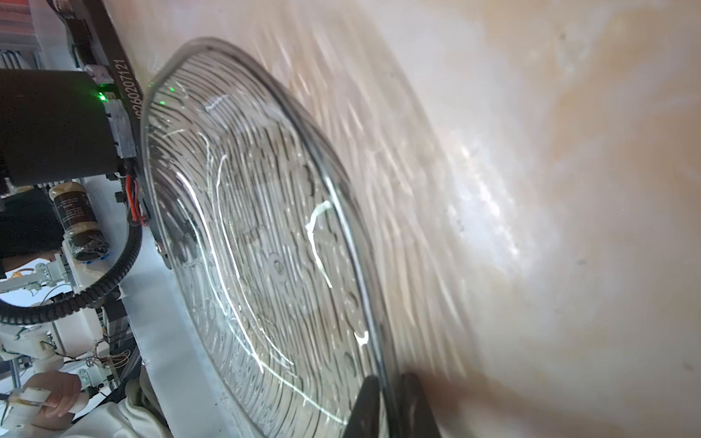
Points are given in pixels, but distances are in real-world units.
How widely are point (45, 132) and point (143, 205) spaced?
0.068 m

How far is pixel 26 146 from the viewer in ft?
0.635

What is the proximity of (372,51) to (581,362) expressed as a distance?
0.077m

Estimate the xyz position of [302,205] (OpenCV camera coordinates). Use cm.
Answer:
(-1.5, -0.4, 10.5)

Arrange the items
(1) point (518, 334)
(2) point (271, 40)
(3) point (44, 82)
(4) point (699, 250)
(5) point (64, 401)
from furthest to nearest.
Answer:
(5) point (64, 401) → (3) point (44, 82) → (2) point (271, 40) → (1) point (518, 334) → (4) point (699, 250)

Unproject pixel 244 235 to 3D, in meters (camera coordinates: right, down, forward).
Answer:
(-0.043, 0.006, 0.136)

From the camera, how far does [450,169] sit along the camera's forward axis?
0.217ft

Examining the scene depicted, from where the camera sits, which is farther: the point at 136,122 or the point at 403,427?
the point at 136,122

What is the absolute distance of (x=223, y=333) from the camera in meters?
0.186

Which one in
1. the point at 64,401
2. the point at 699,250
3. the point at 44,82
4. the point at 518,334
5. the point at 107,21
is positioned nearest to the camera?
the point at 699,250

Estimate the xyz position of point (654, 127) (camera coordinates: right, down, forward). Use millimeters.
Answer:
(44, -12, 40)

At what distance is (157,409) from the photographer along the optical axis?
812 mm

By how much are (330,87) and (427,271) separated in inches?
2.10

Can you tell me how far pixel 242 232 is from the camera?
13.7 centimetres

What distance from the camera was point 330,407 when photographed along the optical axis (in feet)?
0.415

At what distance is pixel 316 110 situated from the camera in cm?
9.3

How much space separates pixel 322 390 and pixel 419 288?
72 mm

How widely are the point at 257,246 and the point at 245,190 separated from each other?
2.1 centimetres

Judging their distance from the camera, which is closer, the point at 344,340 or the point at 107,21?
the point at 344,340

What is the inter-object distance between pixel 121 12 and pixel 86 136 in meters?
0.072

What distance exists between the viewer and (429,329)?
0.085 m

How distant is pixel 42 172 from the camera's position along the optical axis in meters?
0.204

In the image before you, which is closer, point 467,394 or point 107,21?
point 467,394
